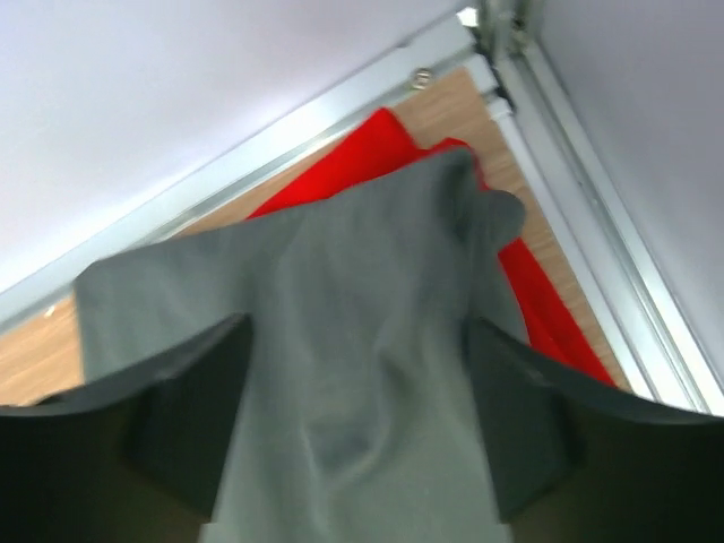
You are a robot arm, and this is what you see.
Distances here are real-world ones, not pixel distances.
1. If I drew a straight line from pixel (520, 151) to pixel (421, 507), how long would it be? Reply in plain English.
About 19.0 centimetres.
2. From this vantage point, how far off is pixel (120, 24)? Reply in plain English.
About 16.3 centimetres.
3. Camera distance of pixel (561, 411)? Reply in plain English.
Its depth is about 7.7 centimetres.
